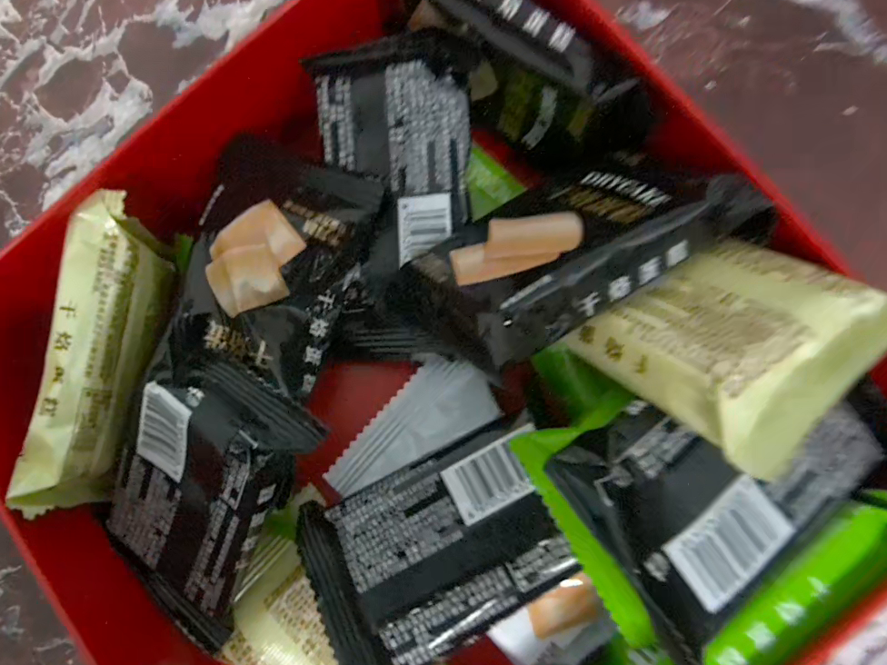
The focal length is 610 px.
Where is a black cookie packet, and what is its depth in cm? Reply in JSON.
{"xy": [656, 215], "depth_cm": 13.8}
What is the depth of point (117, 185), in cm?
16.6
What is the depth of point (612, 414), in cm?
14.3
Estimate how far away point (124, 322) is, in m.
0.17
